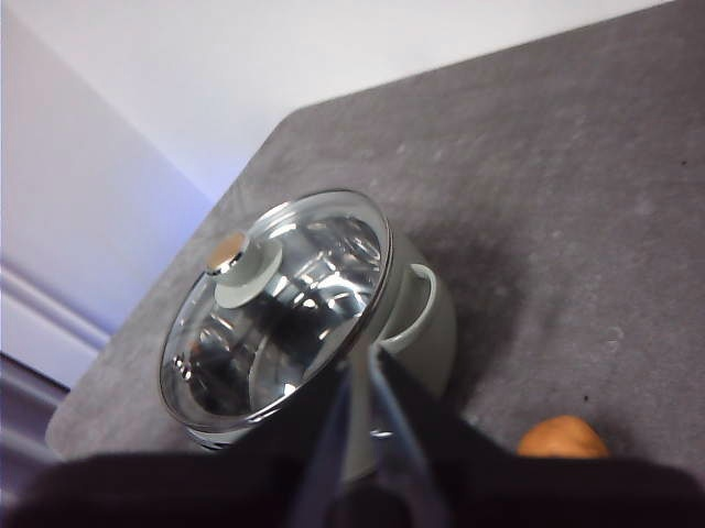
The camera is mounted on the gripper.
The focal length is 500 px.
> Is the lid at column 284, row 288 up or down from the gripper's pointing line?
Down
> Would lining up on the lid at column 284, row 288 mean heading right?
No
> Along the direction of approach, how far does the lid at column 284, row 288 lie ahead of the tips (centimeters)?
34.0 centimeters
